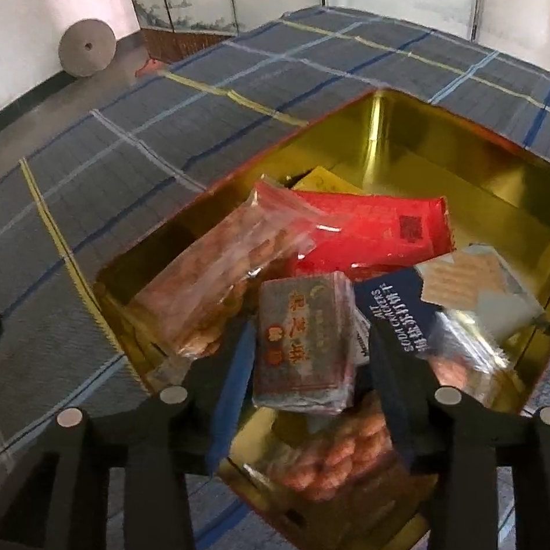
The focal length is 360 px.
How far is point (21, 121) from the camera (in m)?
1.923
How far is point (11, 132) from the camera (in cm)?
183.8
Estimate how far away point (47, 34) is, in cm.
184.0
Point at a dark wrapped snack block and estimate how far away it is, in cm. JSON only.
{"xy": [300, 342], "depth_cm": 10.4}
